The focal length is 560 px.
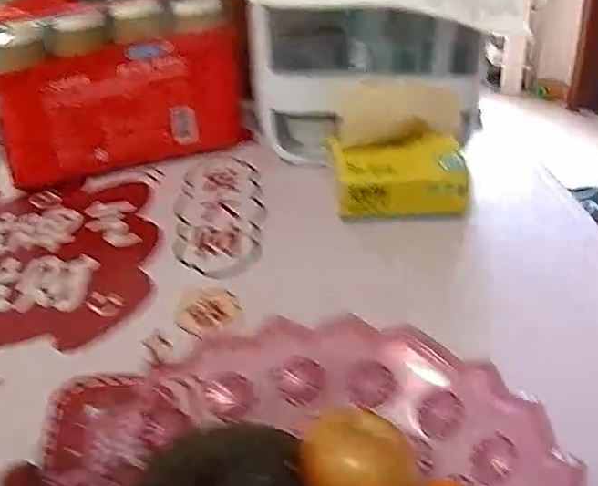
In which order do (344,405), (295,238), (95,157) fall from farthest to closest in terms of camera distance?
(95,157) → (295,238) → (344,405)

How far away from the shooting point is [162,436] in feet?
0.950

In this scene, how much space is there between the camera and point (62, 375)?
0.386 meters

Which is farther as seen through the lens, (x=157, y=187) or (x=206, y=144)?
(x=206, y=144)

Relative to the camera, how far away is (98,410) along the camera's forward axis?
359mm

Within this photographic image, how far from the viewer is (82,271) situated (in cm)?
48.9

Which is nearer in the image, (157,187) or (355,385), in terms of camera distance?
(355,385)

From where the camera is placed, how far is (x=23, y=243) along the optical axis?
531 millimetres

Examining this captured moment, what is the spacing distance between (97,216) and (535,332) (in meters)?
0.442

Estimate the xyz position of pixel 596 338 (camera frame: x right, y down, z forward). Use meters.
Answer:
(0.255, 0.069, 0.422)

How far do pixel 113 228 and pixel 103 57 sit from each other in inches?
7.70

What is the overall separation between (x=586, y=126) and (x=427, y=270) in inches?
110.29

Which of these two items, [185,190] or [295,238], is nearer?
[295,238]

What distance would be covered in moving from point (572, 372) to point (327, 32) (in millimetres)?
402

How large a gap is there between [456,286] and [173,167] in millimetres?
356

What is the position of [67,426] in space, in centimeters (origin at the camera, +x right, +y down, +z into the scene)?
(-16.1, 12.3, 34.7)

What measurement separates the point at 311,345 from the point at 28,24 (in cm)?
48.3

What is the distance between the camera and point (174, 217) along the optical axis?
1.831 ft

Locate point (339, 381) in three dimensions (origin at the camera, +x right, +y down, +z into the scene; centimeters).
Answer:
(2.5, 8.3, 32.8)

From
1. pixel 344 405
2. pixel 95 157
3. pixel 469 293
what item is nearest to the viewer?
pixel 344 405

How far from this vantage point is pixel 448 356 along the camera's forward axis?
1.029ft

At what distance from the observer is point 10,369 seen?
15.31 inches

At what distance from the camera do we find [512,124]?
2.656 m
